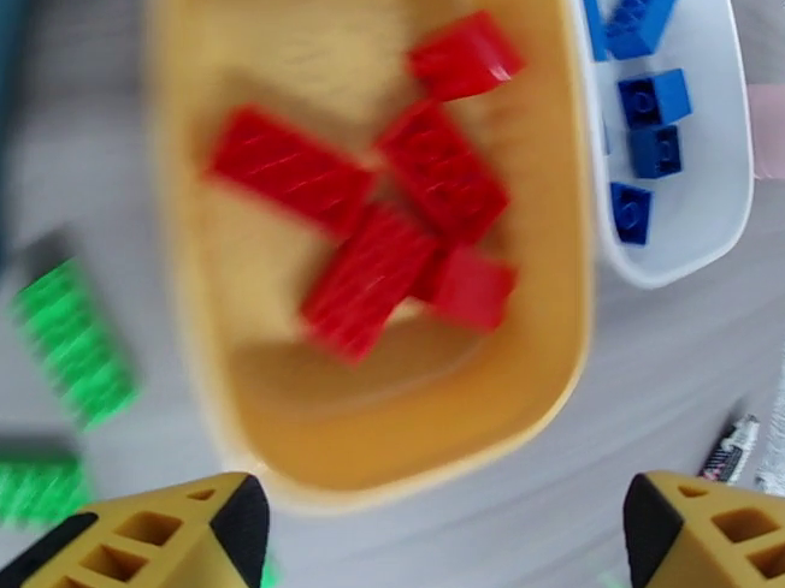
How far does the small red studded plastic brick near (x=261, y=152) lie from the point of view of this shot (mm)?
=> 184 millimeters
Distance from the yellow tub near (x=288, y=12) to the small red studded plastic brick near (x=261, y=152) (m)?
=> 0.069 meters
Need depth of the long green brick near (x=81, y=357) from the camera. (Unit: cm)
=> 16.1 centimeters
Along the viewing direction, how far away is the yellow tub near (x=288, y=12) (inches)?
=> 7.7 inches
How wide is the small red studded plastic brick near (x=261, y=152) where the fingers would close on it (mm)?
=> 28 millimeters
